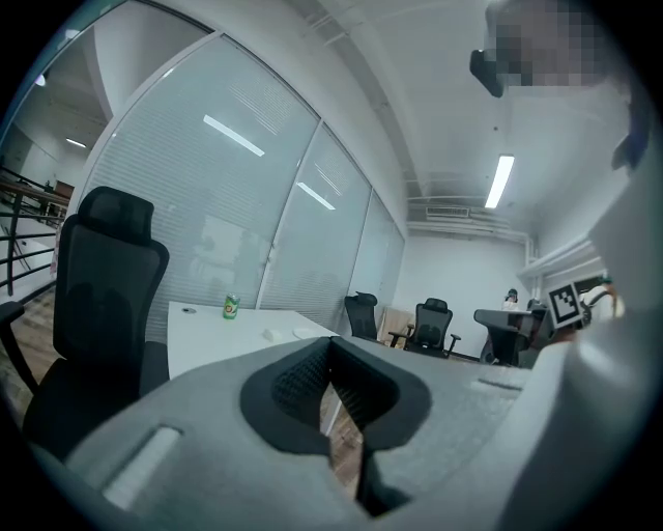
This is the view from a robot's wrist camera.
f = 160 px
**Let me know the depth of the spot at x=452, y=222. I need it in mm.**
2899 millimeters

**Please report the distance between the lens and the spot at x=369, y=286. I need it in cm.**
230.1 centimeters

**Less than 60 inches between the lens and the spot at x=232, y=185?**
yes

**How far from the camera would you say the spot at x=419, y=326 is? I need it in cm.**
197.4 centimeters

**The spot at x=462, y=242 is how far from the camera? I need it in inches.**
126.2 inches

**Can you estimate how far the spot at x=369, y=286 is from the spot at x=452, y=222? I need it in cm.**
250.1 centimeters

